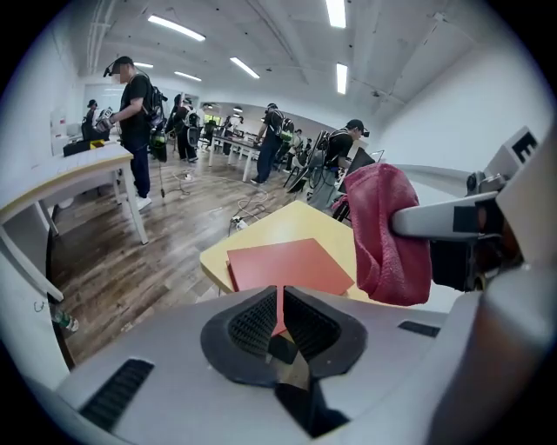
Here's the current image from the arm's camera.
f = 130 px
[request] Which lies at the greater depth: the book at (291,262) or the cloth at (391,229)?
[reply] From the camera's viewpoint, the farther of the book at (291,262) and the cloth at (391,229) is the book.
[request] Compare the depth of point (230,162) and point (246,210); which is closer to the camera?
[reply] Comparing point (230,162) with point (246,210), the nearer to the camera is point (246,210).
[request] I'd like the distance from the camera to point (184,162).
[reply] Point (184,162) has a depth from the camera of 2.54 m.
